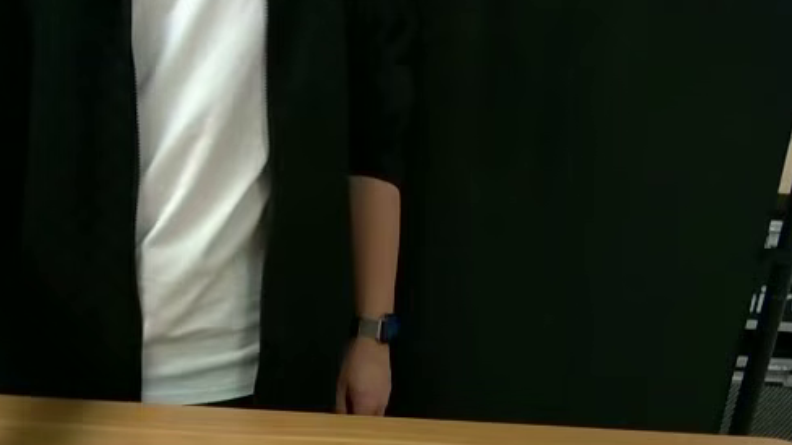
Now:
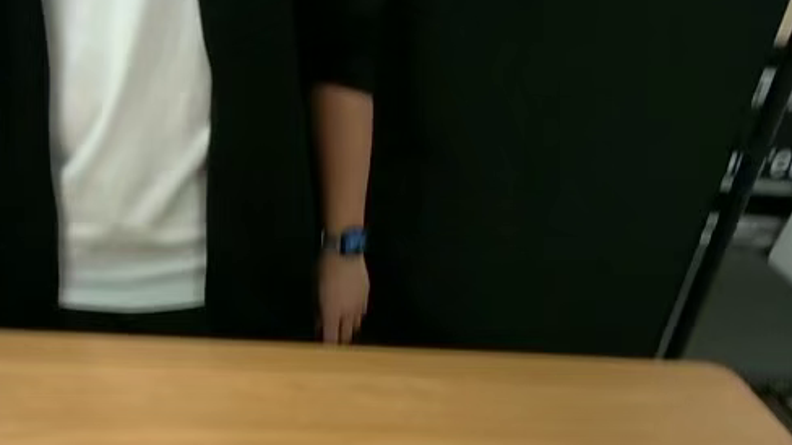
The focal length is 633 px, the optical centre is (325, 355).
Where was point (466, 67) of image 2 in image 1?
[491, 168]
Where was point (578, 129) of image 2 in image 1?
[604, 226]
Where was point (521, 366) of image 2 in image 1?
[571, 436]
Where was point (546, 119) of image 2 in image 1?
[571, 216]
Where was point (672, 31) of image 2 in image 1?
[685, 137]
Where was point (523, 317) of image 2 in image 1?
[562, 421]
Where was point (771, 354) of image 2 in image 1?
out of view
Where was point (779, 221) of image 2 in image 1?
out of view
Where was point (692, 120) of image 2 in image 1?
[715, 219]
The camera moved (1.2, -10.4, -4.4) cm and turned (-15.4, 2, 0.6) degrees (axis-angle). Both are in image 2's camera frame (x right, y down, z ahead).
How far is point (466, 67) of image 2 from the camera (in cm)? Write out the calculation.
Same point in image 1: (491, 168)
Lens distortion: small
With the camera's turn undone = (491, 168) rotated by (15.4, -2, -0.6) degrees = (484, -37)
Parallax in y = -37 - 67 = -104 px
Pixels from centre = -37 - 355 = -392 px
Depth = (focal length * move down - pixels from centre * move ahead) / parallax = (633 * (-10.4) - (-392) * (-4.4)) / (-104) = (-6583.2 - 1724.8) / (-104) = -8308 / (-104) = 79.9 cm
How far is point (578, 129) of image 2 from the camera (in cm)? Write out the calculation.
Same point in image 1: (604, 226)
Lens distortion: small
With the camera's turn undone = (604, 226) rotated by (15.4, -2, -0.6) degrees = (601, 34)
Parallax in y = 34 - 129 = -95 px
Pixels from centre = 34 - 355 = -321 px
Depth = (focal length * move down - pixels from centre * move ahead) / parallax = (633 * (-10.4) - (-321) * (-4.4)) / (-95) = (-6583.2 - 1412.4) / (-95) = -7995.6 / (-95) = 84.2 cm
